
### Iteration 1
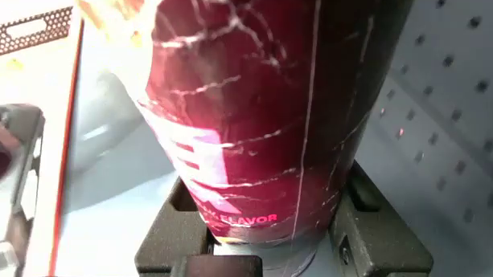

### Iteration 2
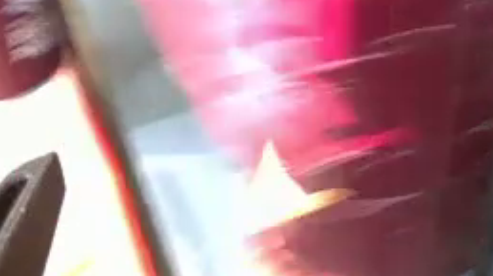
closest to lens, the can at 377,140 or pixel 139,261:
the can at 377,140
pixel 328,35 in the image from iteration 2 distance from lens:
84 mm
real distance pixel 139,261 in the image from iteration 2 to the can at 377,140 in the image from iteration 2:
142 mm
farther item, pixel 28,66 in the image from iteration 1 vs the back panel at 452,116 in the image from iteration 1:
pixel 28,66 in the image from iteration 1
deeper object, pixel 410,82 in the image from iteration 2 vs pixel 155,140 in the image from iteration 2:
pixel 155,140 in the image from iteration 2
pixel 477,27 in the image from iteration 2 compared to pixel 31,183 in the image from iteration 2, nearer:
pixel 477,27 in the image from iteration 2
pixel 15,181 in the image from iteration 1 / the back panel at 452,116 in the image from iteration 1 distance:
527 mm
